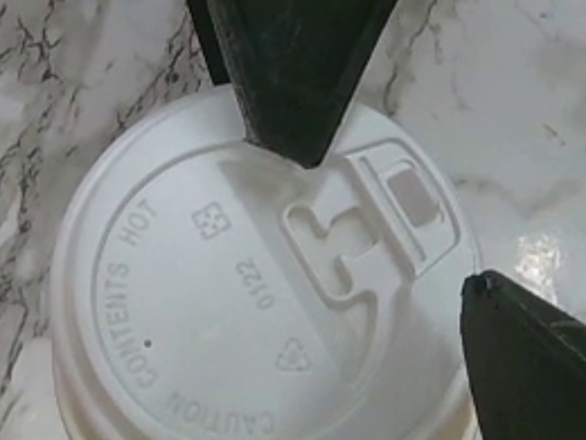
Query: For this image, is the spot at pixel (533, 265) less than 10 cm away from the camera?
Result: no
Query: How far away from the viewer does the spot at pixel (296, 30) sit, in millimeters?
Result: about 156 mm
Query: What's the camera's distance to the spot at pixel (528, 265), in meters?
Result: about 0.309 m
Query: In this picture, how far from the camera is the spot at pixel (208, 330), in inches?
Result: about 6.6 in
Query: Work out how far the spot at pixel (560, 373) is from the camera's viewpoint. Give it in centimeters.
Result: about 10.8 cm
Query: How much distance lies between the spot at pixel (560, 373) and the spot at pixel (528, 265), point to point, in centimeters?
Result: about 20.8 cm
